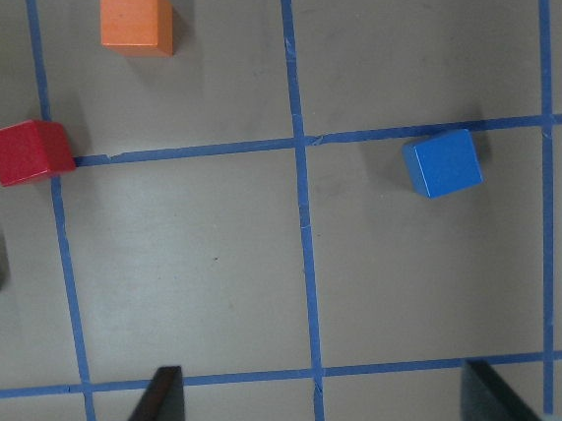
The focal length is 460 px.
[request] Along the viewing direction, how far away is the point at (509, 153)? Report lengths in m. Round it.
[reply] 0.44 m
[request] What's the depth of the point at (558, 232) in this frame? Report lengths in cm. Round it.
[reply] 45 cm
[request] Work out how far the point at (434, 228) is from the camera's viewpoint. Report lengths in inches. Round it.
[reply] 18 in
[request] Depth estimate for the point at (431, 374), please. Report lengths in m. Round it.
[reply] 0.47 m
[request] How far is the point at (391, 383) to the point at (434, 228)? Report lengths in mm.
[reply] 168 mm
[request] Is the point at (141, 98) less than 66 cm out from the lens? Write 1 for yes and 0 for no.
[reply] 1
